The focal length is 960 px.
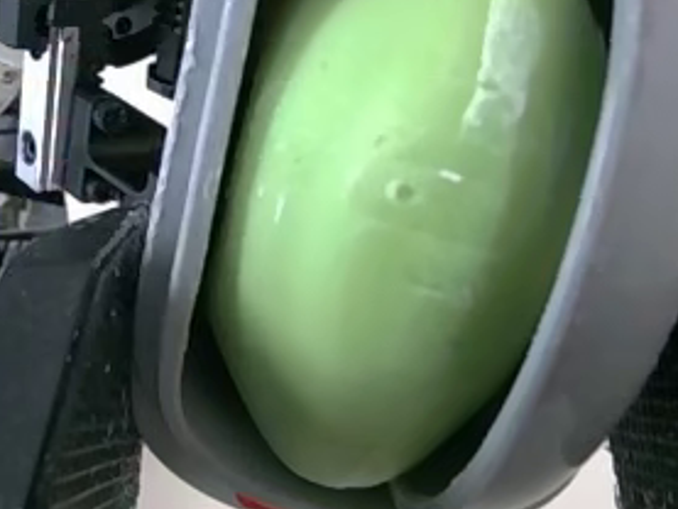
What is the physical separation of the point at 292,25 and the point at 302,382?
0.081 ft

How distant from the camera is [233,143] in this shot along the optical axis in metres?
0.068

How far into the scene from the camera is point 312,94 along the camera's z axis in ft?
0.216

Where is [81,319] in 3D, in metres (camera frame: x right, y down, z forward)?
(-0.018, 0.005, 0.068)

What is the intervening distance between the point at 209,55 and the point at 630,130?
0.091 ft

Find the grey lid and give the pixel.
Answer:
(659, 86)

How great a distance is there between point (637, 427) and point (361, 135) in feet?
0.121

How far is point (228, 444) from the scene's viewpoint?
7.5 centimetres

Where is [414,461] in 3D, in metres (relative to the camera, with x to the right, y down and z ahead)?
(0.005, 0.015, 0.072)

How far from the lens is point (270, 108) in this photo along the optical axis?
0.066m

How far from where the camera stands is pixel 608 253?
2.49 inches

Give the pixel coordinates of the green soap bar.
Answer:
[414, 209]

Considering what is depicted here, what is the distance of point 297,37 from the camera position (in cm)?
6.6

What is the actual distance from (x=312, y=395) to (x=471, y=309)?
0.013m

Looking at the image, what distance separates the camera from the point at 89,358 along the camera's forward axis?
0.065 m

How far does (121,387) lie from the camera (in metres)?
0.073
